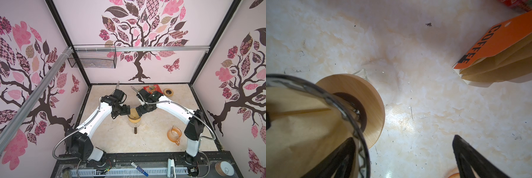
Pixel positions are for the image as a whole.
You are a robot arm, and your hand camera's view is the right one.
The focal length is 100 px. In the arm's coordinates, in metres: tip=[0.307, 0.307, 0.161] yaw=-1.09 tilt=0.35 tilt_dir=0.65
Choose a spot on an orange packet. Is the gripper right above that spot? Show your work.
Orange packet: at (505, 41)
Where the gripper would land: (406, 98)
Gap right in the picture ≈ 0.144 m
Gap up in the picture ≈ 0.100 m
Picture right, in the arm's axes = (cos(yaw), sin(yaw)) = (cos(-1.09), sin(-1.09)) = (0.462, -0.887)
Picture up, in the arm's axes = (-sin(yaw), cos(yaw)) = (0.887, 0.462)
Move = gap right * picture right + gap up * picture up = 0.144 * (0.462, -0.887) + 0.100 * (0.887, 0.462) = (0.155, -0.082) m
Target = tip + move = (0.307, 0.307) + (0.155, -0.082) = (0.462, 0.225) m
Length of the move = sqrt(0.155^2 + (-0.082)^2) = 0.175 m
Lined up (within 0.02 m)? 0.175 >= 0.02, so no
